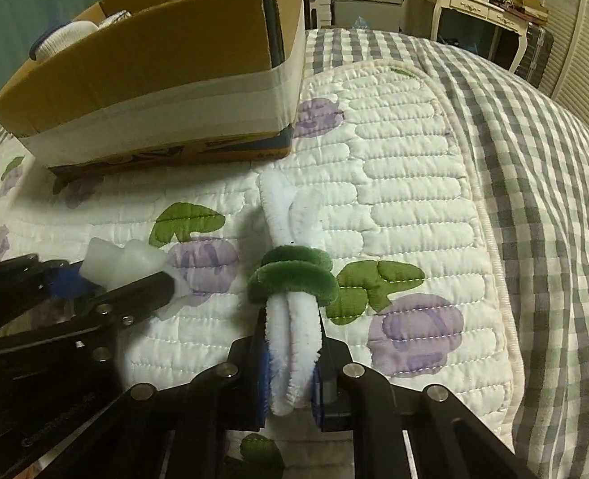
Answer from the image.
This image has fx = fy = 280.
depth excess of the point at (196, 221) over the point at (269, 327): 6 cm.
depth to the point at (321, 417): 6 cm.
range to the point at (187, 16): 8 cm.
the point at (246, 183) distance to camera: 16 cm.
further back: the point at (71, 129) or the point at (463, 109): The point at (463, 109).
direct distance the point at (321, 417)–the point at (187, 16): 15 cm.
